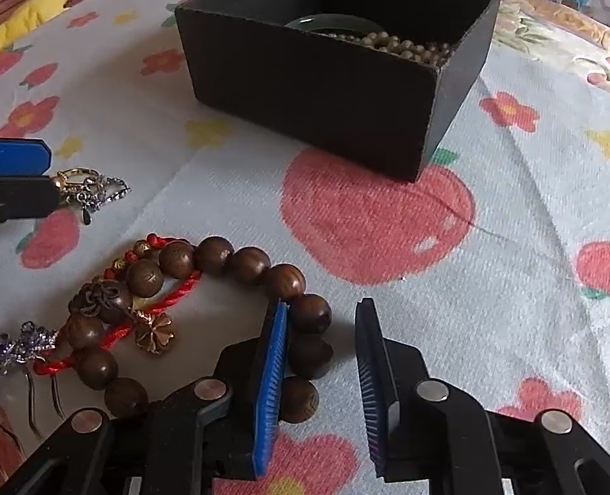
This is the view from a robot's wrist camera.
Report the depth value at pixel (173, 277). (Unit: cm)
About 14.0 centimeters from the camera.
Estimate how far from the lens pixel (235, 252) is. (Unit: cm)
I'd say 13.9 centimeters.
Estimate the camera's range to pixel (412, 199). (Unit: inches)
About 6.4 inches.
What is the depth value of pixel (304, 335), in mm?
About 123 millimeters.
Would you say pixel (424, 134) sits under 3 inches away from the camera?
no
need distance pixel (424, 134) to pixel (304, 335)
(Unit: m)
0.083 meters or so.
